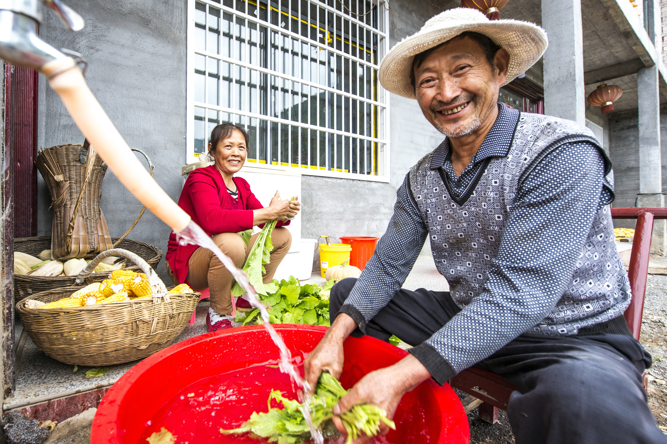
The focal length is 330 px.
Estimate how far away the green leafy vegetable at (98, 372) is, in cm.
163.0
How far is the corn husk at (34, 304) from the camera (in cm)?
160.2
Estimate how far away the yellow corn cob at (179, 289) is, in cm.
187.5
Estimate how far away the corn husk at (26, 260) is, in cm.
228.9
